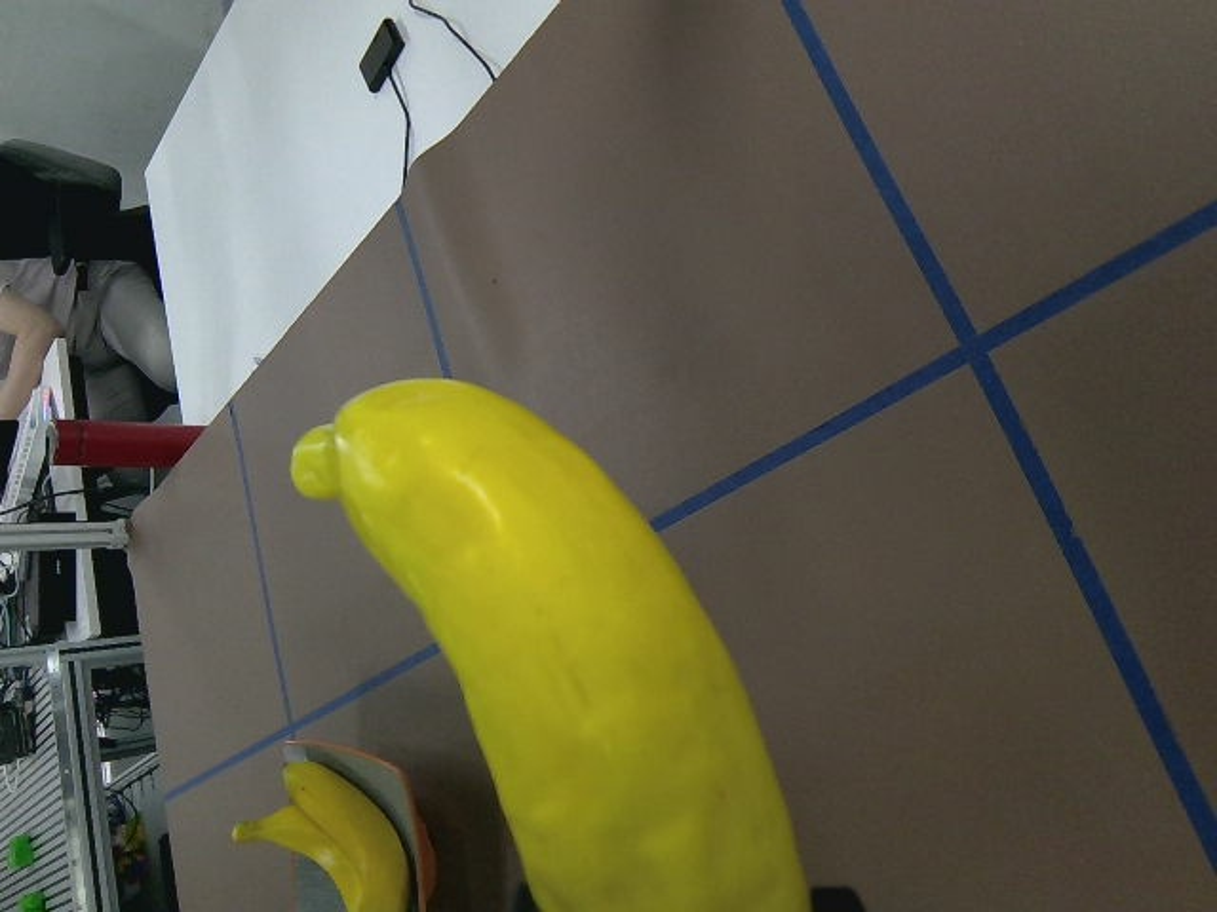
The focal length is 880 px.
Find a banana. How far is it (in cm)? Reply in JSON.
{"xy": [611, 711], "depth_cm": 12.4}
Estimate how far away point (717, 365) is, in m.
0.562
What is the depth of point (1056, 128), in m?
0.424
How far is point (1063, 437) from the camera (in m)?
0.419
